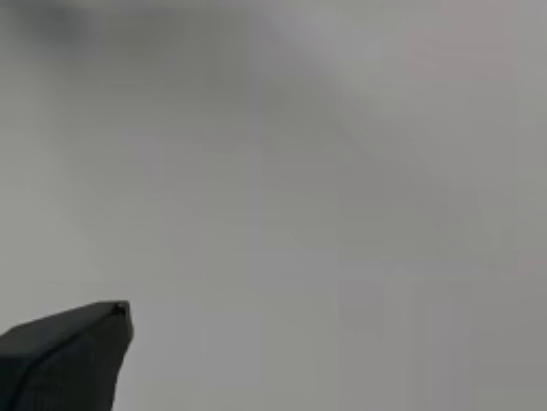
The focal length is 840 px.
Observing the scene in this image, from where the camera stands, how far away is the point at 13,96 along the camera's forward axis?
0.223 m

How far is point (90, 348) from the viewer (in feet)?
0.298

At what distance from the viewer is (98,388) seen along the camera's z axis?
0.093 m

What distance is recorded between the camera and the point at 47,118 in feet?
0.697

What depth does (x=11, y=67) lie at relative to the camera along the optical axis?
0.772 feet

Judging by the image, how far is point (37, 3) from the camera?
265 millimetres

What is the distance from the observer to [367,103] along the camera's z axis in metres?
0.202

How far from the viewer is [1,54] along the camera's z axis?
0.242 metres
